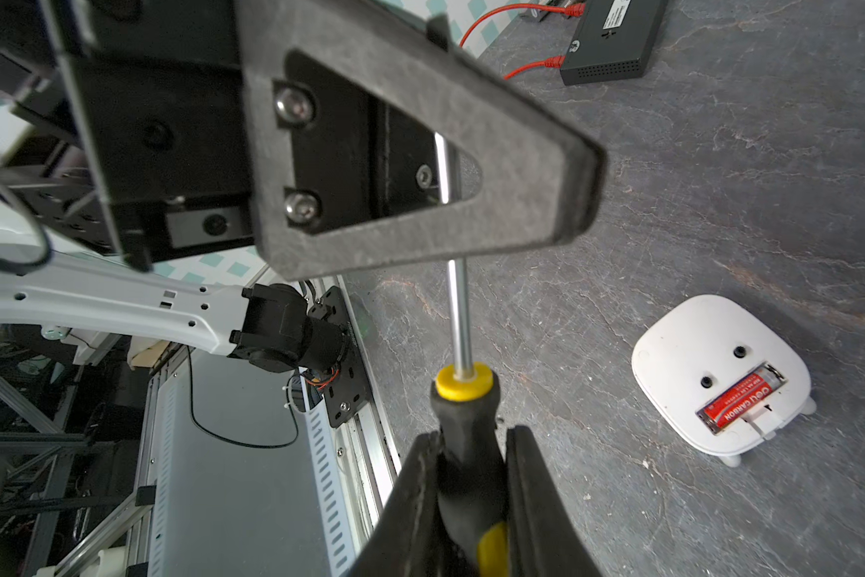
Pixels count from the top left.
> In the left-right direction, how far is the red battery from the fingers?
18.0 cm to the right
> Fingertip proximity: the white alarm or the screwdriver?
the screwdriver
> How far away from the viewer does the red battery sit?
22.4 cm
